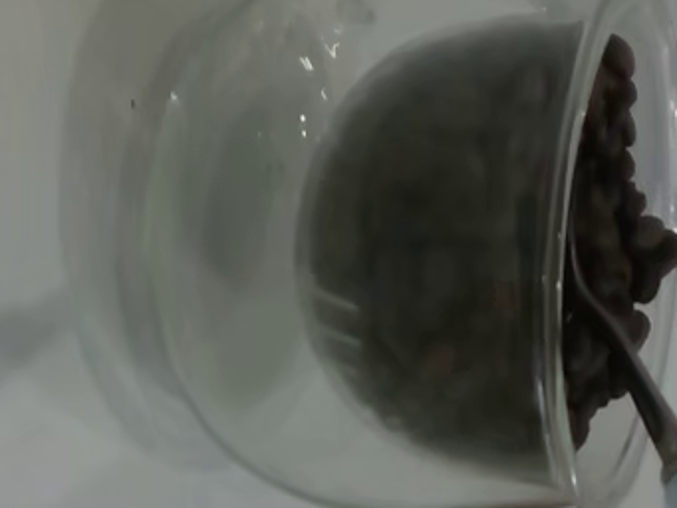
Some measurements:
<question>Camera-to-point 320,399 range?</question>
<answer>around 270 millimeters</answer>
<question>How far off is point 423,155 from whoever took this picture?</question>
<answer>around 186 millimeters</answer>
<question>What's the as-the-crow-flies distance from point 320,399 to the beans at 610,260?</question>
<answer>around 89 millimeters</answer>
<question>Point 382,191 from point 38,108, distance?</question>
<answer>around 53 millimeters</answer>
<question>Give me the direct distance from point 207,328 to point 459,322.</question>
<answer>around 67 millimeters</answer>
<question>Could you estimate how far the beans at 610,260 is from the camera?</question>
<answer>around 204 millimeters</answer>
